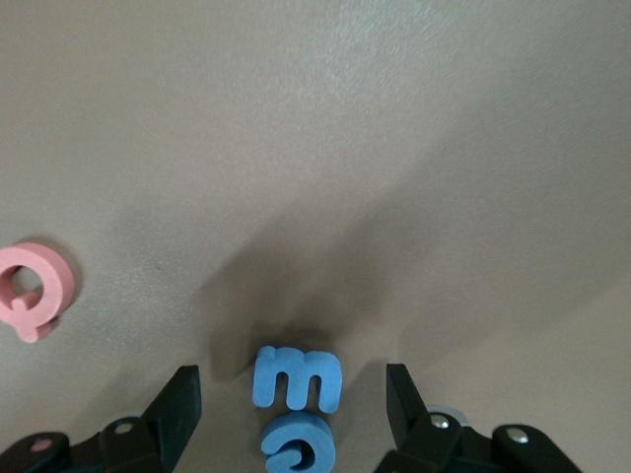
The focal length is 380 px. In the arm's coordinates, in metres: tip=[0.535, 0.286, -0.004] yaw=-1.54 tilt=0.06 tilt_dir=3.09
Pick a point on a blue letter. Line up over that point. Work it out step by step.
Blue letter: pixel (301, 367)
Spot straight below the gripper: (292, 376)
Gap right in the picture ≈ 0.003 m
Gap up in the picture ≈ 0.009 m
Picture right, in the arm's axes = (cos(yaw), sin(yaw)) = (cos(-1.54), sin(-1.54)) = (0.031, -1.000)
Picture up, in the arm's axes = (-sin(yaw), cos(yaw)) = (1.000, 0.031)
Move = gap right · picture right + gap up · picture up = 0.003 · (0.031, -1.000) + 0.009 · (1.000, 0.031) = (0.009, -0.003) m
Target = tip + move = (0.535, 0.286) + (0.009, -0.003) = (0.544, 0.283) m
Length of the move = √(0.009² + (-0.003)²) = 0.009 m
Lined up before moving (within 0.02 m)? 0.009 < 0.02, so yes
